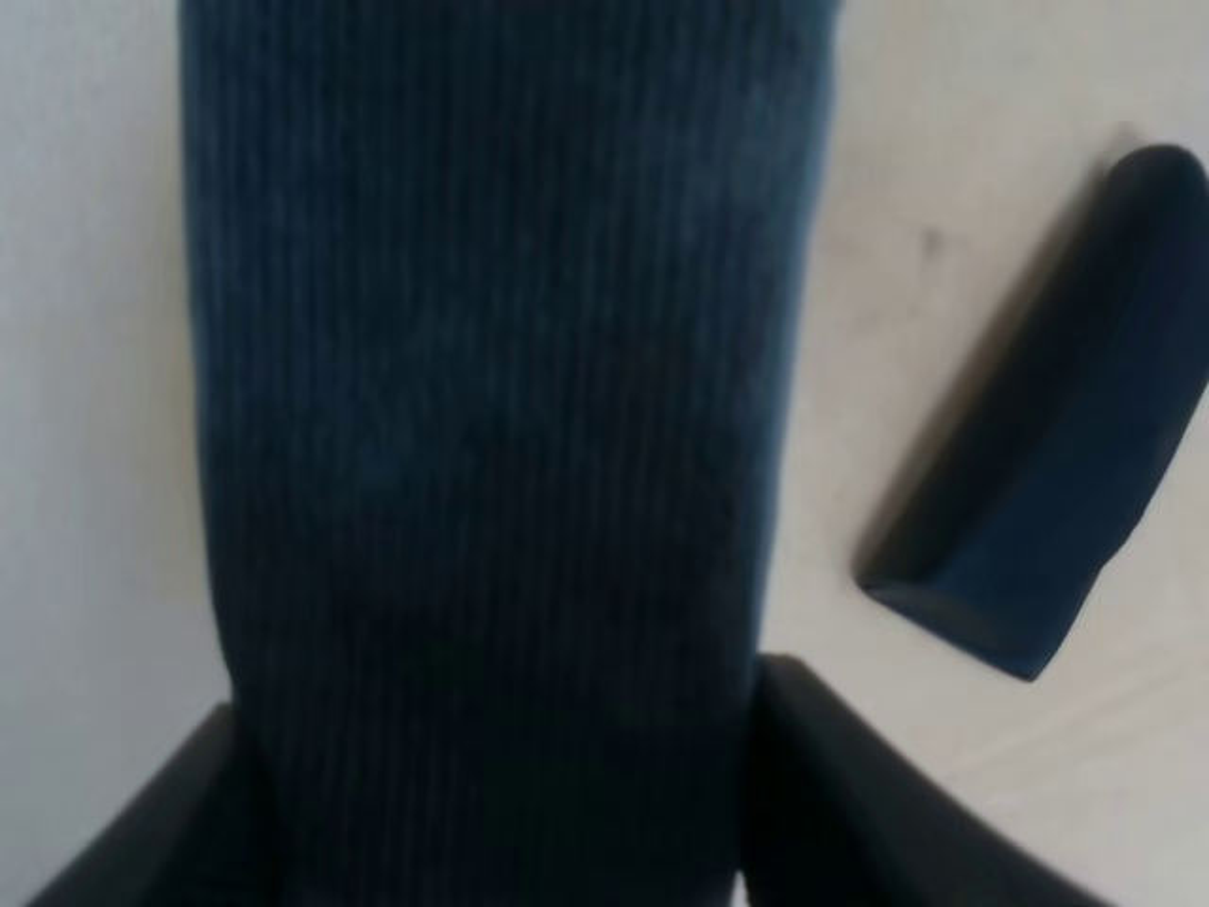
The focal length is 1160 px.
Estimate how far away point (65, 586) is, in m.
0.30
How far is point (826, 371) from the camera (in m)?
0.37
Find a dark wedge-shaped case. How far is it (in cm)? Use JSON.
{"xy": [1039, 444], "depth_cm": 35.8}
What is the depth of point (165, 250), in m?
0.32
